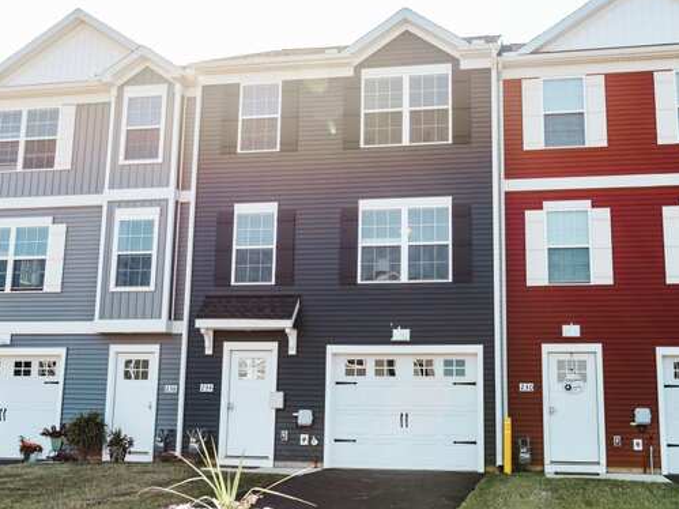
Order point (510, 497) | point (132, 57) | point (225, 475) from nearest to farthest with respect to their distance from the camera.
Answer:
point (510, 497), point (225, 475), point (132, 57)

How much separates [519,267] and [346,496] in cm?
575

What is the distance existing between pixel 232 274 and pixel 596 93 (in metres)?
8.18

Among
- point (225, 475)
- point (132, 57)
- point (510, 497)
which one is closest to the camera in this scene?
point (510, 497)

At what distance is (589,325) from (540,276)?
50.7 inches

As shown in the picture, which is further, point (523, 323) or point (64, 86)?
point (64, 86)

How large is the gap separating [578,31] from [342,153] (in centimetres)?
539

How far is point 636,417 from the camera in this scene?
13.6m

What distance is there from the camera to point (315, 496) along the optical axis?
11.4 m

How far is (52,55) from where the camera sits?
18.3 meters

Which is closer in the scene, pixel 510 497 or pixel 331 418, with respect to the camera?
pixel 510 497

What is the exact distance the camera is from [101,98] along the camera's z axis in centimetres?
1738

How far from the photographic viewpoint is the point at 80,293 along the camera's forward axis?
16.7 meters

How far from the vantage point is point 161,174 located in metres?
16.5

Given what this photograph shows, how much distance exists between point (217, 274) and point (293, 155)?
2.91 m

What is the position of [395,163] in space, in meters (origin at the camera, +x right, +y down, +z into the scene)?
(1.13, -1.83, 15.39)

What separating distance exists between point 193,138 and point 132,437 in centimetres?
637

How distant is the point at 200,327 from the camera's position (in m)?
15.3

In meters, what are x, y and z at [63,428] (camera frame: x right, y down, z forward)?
(-5.66, 3.56, 16.01)

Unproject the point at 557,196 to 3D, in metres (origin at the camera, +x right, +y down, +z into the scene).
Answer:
(4.25, -1.13, 14.72)

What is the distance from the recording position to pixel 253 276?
1572cm

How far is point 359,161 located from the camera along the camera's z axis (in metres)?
15.6

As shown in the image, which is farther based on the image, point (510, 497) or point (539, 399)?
point (539, 399)
